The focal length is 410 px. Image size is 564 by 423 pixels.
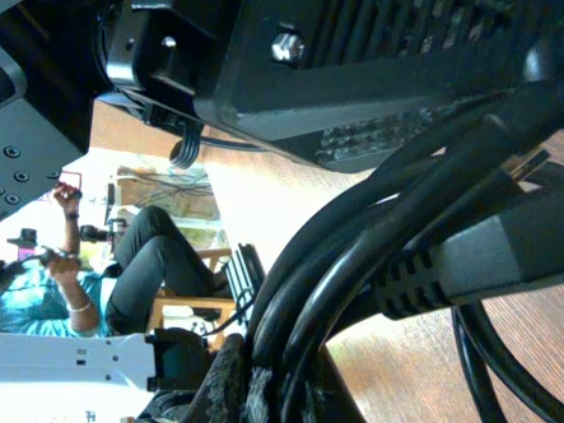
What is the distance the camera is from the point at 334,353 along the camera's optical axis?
41.5 centimetres

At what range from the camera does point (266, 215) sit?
0.59 meters

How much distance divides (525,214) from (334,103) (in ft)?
0.16

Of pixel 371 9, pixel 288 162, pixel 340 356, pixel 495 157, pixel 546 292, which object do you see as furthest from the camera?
pixel 288 162

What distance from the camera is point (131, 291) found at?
1.60m

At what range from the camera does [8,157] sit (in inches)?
6.70

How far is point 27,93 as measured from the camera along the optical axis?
0.501ft

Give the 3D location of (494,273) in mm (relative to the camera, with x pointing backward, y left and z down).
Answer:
(-66, -34, 10)

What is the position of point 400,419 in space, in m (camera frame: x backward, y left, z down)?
(-0.328, -0.095, 0.167)

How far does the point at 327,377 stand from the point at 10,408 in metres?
0.38

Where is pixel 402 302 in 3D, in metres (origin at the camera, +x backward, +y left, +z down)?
(-0.082, -0.024, 0.018)

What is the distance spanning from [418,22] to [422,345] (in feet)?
0.91

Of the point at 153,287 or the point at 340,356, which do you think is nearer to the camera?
the point at 340,356

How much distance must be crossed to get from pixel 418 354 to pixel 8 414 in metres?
0.34

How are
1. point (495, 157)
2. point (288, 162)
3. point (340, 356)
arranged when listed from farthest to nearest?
point (288, 162) > point (340, 356) > point (495, 157)

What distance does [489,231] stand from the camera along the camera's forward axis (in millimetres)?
66

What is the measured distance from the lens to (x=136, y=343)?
15.91 inches

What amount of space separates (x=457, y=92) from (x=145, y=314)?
5.591 ft

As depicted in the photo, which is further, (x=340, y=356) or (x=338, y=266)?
(x=340, y=356)

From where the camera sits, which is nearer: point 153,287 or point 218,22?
point 218,22

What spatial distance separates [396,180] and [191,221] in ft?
7.74

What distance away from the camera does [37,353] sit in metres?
0.35

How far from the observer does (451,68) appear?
0.295 ft
